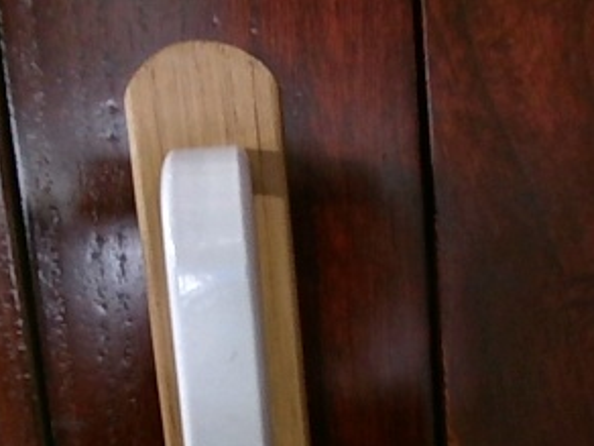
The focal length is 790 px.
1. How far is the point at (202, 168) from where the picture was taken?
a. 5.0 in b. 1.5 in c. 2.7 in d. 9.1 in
a
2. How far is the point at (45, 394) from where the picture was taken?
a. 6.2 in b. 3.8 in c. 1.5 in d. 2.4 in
a
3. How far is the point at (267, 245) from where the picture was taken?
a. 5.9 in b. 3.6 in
a
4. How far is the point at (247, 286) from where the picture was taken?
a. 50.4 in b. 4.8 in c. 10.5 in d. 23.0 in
b
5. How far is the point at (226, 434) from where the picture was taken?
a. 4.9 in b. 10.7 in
a
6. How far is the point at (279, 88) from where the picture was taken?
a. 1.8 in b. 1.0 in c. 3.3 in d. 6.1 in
d
